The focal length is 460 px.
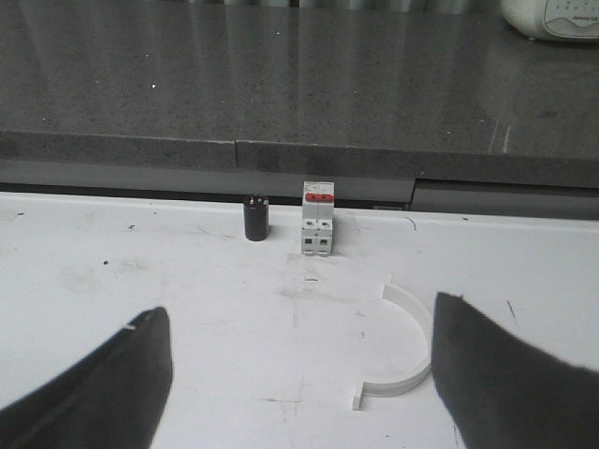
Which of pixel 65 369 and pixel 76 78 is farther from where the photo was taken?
pixel 76 78

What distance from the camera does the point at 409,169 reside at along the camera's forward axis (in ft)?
1.828

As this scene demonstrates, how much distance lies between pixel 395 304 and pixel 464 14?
0.794 meters

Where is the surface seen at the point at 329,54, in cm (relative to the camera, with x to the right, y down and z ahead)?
(5.8, -27.5, 79.8)

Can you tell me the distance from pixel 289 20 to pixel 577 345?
31.18 inches

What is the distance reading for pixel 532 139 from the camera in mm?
563

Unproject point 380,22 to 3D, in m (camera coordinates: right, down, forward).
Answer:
(0.173, -0.394, 0.956)

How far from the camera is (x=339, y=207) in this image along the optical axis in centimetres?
61.7

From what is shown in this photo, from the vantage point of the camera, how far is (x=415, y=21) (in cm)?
96.6

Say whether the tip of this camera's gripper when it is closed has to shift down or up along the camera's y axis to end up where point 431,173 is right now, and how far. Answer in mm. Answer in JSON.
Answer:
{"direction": "up", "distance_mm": 81}

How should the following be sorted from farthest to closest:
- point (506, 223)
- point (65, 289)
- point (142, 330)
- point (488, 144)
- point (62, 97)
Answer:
1. point (62, 97)
2. point (506, 223)
3. point (488, 144)
4. point (65, 289)
5. point (142, 330)

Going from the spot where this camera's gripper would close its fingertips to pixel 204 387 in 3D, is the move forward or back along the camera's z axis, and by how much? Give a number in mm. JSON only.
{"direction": "forward", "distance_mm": 287}

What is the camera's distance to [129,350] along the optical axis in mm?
92

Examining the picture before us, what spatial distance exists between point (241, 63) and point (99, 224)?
35.4cm

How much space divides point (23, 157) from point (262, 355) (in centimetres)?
40.3

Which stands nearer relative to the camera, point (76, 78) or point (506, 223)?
point (506, 223)

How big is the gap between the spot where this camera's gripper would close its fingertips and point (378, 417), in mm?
308

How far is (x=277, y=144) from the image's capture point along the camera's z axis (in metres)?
0.551

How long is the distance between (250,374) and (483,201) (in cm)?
37.0

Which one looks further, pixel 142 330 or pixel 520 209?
pixel 520 209

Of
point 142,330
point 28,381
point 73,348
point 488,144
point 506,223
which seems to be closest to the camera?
point 142,330

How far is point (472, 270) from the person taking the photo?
1.710ft

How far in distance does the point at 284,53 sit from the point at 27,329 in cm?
57.5

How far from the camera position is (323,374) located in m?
0.415

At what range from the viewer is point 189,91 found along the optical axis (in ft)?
2.184

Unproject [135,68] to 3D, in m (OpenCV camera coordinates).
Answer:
(-0.253, -0.227, 0.727)

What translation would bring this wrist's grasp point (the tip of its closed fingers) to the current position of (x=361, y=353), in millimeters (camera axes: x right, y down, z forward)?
(58, 99, 317)
